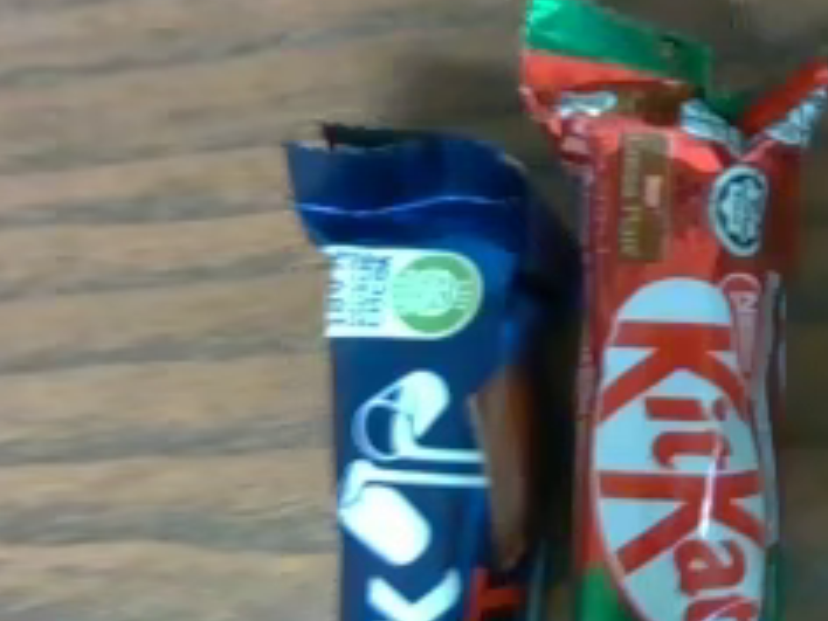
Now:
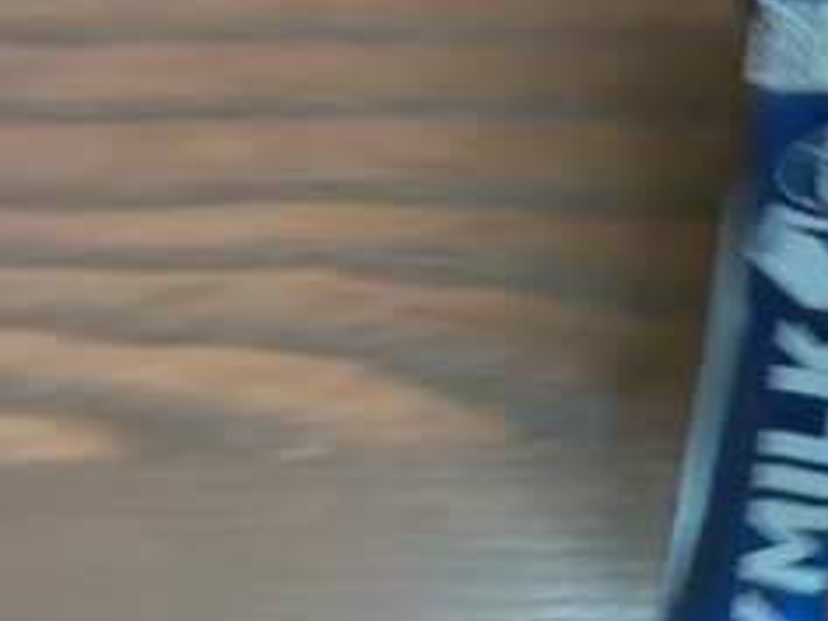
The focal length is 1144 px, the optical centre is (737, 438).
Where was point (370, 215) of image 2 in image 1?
[8, 477]
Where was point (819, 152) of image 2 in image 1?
[385, 402]
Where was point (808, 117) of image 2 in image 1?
[372, 367]
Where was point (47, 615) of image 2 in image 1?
out of view
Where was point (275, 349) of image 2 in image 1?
out of view
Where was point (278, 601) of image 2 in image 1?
out of view
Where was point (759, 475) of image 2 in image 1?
out of view
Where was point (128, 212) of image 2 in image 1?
out of view
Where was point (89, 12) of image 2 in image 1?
out of view
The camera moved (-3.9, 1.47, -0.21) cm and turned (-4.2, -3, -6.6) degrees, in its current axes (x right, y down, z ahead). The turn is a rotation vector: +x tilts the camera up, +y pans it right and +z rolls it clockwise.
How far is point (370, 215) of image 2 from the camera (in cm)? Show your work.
Match in image 1: (8, 477)
Lens distortion: too large to triangulate
Depth by eye ~ 16.3 cm
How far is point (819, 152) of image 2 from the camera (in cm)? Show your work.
Match in image 1: (385, 402)
Lens distortion: small
With the camera's turn undone = (385, 402) rotated by (4.2, 3, 6.6) degrees = (459, 282)
Parallax in x = 459 - 819 = -360 px
Pixels from centre = 459 - 737 = -278 px
Depth = (focal length * move right - pixels from centre * move ahead) / parallax = (1144 * (-3.9) - (-278) * (-0.21)) / (-360) = (-4461.6 - 58.38) / (-360) = -4519.98 / (-360) = 12.6 cm
